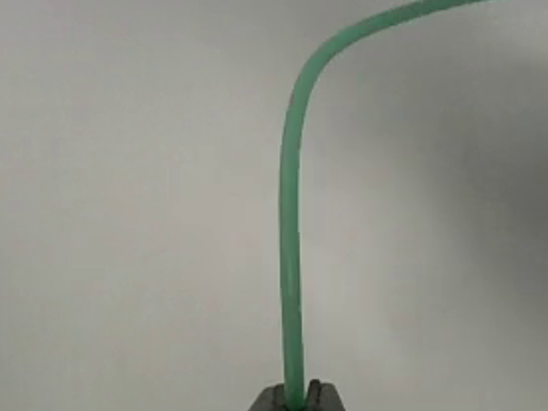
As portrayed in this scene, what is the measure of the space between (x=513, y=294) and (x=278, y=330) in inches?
2.49

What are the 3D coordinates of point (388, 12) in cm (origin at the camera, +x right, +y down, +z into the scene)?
(3.2, -5.2, 22.2)

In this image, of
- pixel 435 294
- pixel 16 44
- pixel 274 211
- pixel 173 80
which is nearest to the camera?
pixel 435 294

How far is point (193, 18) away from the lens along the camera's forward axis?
24.7 cm

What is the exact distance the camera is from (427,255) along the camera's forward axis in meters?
0.202

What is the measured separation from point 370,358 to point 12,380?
115mm

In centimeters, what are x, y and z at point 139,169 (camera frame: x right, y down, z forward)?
(-4.0, -1.0, 24.3)

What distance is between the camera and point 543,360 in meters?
0.184

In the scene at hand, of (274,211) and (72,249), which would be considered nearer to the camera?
(274,211)

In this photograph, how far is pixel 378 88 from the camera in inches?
8.58

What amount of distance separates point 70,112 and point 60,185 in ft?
0.078

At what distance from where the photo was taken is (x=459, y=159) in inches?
8.04

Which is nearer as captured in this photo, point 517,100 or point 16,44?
point 517,100

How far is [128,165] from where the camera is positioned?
0.803 feet

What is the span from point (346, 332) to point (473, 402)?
0.124 feet

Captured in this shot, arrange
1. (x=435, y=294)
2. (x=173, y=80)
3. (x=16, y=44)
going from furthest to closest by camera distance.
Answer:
(x=16, y=44) → (x=173, y=80) → (x=435, y=294)

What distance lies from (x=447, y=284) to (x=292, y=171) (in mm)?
54

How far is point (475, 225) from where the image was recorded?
199mm

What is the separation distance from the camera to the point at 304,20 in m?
0.232

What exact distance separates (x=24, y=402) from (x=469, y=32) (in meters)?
0.169

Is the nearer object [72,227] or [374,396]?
[374,396]

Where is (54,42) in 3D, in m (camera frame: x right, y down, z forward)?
(-0.071, -0.052, 0.267)

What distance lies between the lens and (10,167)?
0.862 ft
